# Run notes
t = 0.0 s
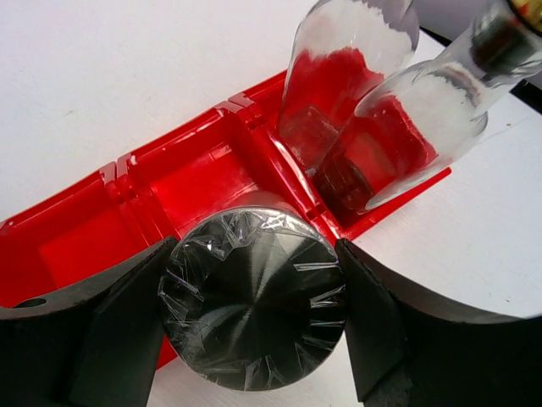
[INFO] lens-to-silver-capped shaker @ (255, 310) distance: 10.5 cm
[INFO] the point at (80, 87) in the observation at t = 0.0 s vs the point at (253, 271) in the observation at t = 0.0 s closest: The point at (253, 271) in the observation at t = 0.0 s
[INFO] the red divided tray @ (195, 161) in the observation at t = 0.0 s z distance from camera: 33.7 cm
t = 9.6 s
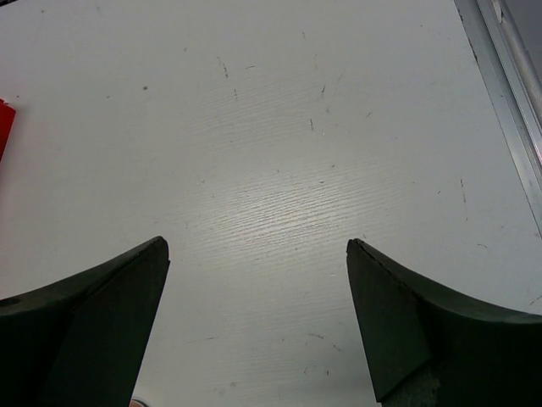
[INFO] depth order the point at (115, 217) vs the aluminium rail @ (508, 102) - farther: The point at (115, 217)
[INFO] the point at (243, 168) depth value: 38.6 cm
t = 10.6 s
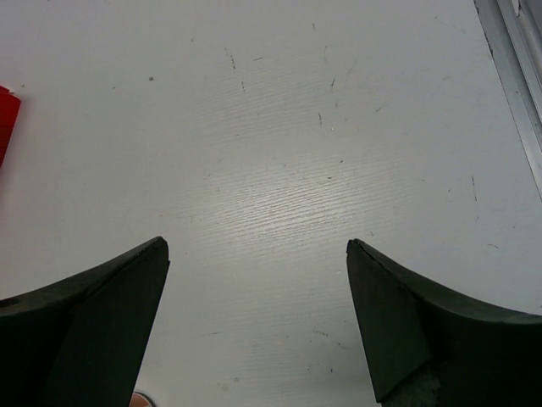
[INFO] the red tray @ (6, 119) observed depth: 45.5 cm
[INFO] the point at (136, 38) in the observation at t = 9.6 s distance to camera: 45.1 cm
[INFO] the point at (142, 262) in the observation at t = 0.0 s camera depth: 10.9 cm
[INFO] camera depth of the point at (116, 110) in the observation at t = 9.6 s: 43.8 cm
